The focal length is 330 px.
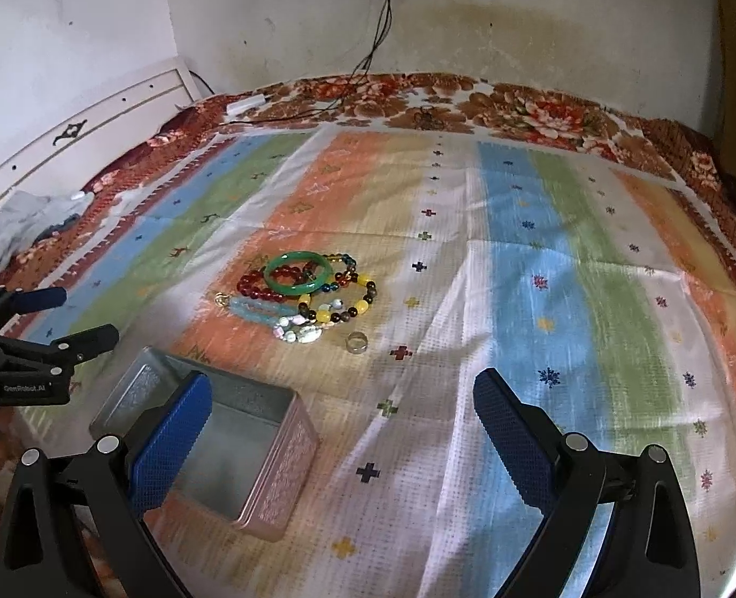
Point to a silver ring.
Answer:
[357,340]

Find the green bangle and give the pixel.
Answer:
(298,270)

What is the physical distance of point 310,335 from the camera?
1.002 ft

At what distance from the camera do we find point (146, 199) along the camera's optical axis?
0.574 metres

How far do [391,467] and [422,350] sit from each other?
4.41 inches

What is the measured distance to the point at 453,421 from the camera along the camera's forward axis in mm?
234

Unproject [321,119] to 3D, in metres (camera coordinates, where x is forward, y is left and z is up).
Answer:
(0.810, 0.123, 0.499)

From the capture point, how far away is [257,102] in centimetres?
94.4

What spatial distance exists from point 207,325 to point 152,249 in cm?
22.1

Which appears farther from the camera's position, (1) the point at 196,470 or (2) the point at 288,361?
(2) the point at 288,361

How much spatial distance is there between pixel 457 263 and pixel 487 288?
4.8cm

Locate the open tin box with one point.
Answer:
[221, 449]

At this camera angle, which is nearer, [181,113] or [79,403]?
[79,403]

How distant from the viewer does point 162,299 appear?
0.346 m

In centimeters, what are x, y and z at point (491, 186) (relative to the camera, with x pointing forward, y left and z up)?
(49.4, -20.6, 18.3)

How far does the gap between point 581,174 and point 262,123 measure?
86.0cm

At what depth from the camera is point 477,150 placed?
60.8 cm

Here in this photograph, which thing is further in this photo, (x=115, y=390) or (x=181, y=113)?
(x=181, y=113)

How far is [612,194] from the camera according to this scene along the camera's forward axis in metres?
0.492

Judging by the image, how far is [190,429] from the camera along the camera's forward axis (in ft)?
0.285
